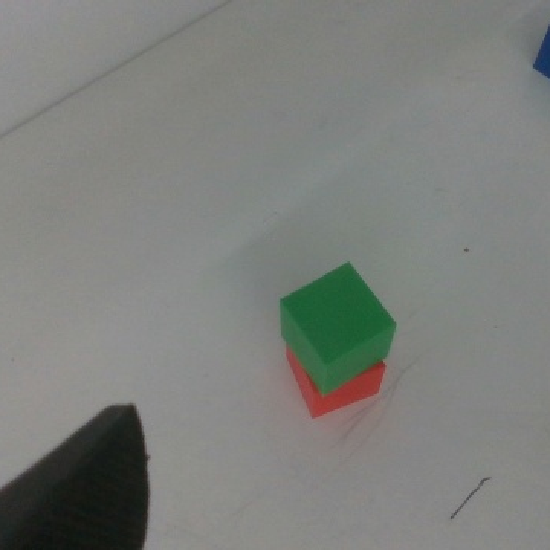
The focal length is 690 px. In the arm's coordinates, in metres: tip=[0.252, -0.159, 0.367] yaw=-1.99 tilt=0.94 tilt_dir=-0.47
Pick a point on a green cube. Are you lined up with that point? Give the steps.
Green cube: at (335, 320)
Spot straight below the gripper: below the picture
Offset right in the picture ≈ 0.008 m
Offset up in the picture ≈ 0.160 m
Picture right, in the arm's axes = (cos(yaw), sin(yaw)) = (cos(-1.99), sin(-1.99)) = (-0.407, -0.913)
Picture up, in the arm's axes = (-sin(yaw), cos(yaw)) = (0.913, -0.407)
Move = offset right * picture right + offset up * picture up = 0.008 * (-0.407, -0.913) + 0.160 * (0.913, -0.407) = (0.143, -0.072) m
Target = tip + move = (0.252, -0.159) + (0.143, -0.072) = (0.395, -0.231) m
Length of the move = sqrt(0.143^2 + (-0.072)^2) = 0.160 m
Lined up (within 0.02 m)? 0.160 >= 0.02, so no
